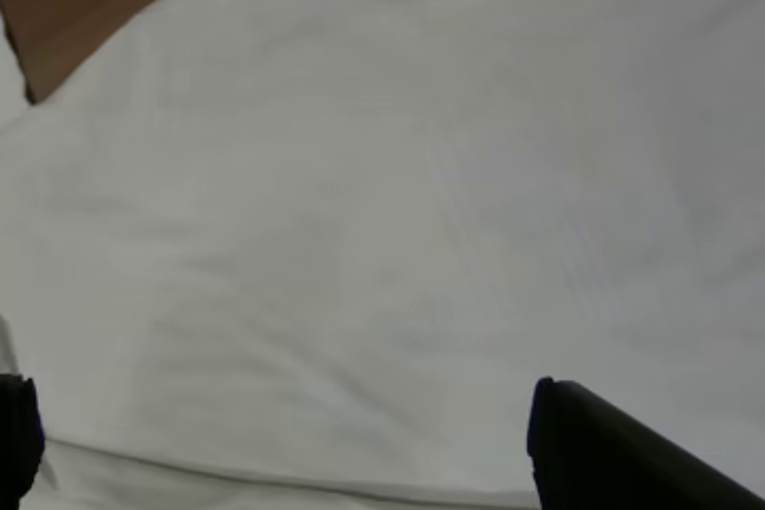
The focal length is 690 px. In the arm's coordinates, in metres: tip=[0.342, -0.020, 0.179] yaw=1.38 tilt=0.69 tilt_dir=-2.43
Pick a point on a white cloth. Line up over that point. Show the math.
White cloth: at (538, 137)
Going straight down, the gripper lands at: (565, 243)
Offset right in the image ≈ -0.010 m
Offset up in the image ≈ 0.039 m
Image right, in the arm's axes = (cos(yaw), sin(yaw)) = (cos(1.38), sin(1.38)) = (0.190, 0.982)
Image up, in the arm's axes = (-sin(yaw), cos(yaw)) = (-0.982, 0.190)
Move = offset right × image right + offset up × image up = -0.010 × (0.190, 0.982) + 0.039 × (-0.982, 0.190) = (-0.040, -0.002) m
New position = tip + move = (0.342, -0.020) + (-0.040, -0.002) = (0.302, -0.022) m
Length of the move = √((-0.040)² + (-0.002)²) = 0.040 m
Lined up before moving (within 0.02 m)? 0.040 ≥ 0.02, so no
